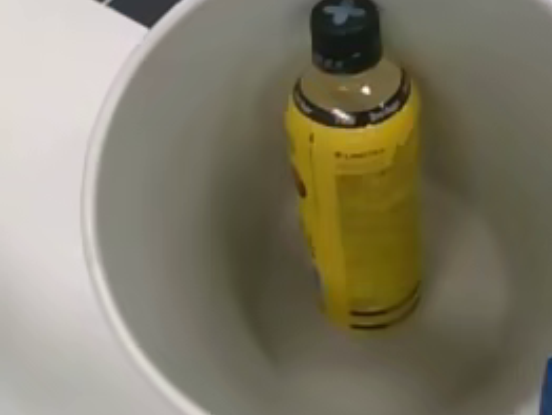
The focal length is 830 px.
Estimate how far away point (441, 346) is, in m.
0.475
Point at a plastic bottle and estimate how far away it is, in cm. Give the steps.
Location: (348, 190)
Edges: (292, 163), (420, 161)
Apparent size = √((420 − 292)² + (163 − 161)²) = 128 px
Physical size ≈ 6.1 cm
Distance = focal length × physical size / apparent size = 830 × 6.1 / 128 = 39.6 cm
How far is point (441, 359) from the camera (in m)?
0.471
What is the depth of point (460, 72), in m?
0.384
